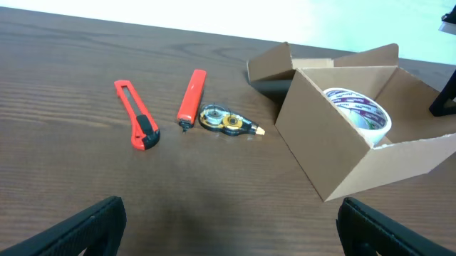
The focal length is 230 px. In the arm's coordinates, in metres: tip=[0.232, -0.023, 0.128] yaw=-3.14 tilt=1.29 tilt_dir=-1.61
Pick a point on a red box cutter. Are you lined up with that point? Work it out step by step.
Red box cutter: pixel (144, 128)
Going straight down, the gripper lands: below the image
Offset right in the image ≈ -0.089 m
Offset up in the image ≈ 0.167 m
Image right, in the arm's axes = (cos(yaw), sin(yaw)) = (cos(-3.14), sin(-3.14)) = (-1.000, -0.002)
Image up, in the arm's axes = (-sin(yaw), cos(yaw)) = (0.002, -1.000)
Move = offset right · image right + offset up · image up = -0.089 · (-1.000, -0.002) + 0.167 · (0.002, -1.000) = (0.089, -0.167) m
Target = tip + move = (0.232, -0.023) + (0.089, -0.167) = (0.321, -0.190) m
Distance to move = √(0.089² + (-0.167)²) = 0.189 m
Lined up (within 0.02 m)? 0.189 ≥ 0.02, so no
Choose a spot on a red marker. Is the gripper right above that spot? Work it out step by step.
Red marker: pixel (192, 97)
Going straight down, the gripper lands: below the image
Offset right in the image ≈ -0.036 m
Offset up in the image ≈ 0.216 m
Image right, in the arm's axes = (cos(yaw), sin(yaw)) = (cos(-3.14), sin(-3.14)) = (-1.000, -0.002)
Image up, in the arm's axes = (-sin(yaw), cos(yaw)) = (0.002, -1.000)
Move = offset right · image right + offset up · image up = -0.036 · (-1.000, -0.002) + 0.216 · (0.002, -1.000) = (0.036, -0.216) m
Target = tip + move = (0.232, -0.023) + (0.036, -0.216) = (0.268, -0.239) m
Distance to move = √(0.036² + (-0.216)²) = 0.219 m
Lined up (within 0.02 m)? 0.219 ≥ 0.02, so no
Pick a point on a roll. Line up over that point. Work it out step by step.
Roll: pixel (361, 109)
Going straight down, the gripper lands: below the image
Offset right in the image ≈ 0.191 m
Offset up in the image ≈ 0.200 m
Image right, in the arm's axes = (cos(yaw), sin(yaw)) = (cos(-3.14), sin(-3.14)) = (-1.000, -0.002)
Image up, in the arm's axes = (-sin(yaw), cos(yaw)) = (0.002, -1.000)
Move = offset right · image right + offset up · image up = 0.191 · (-1.000, -0.002) + 0.200 · (0.002, -1.000) = (-0.191, -0.200) m
Target = tip + move = (0.232, -0.023) + (-0.191, -0.200) = (0.041, -0.223) m
Distance to move = √((-0.191)² + (-0.200)²) = 0.277 m
Lined up before the move (within 0.02 m)? 0.277 ≥ 0.02, so no
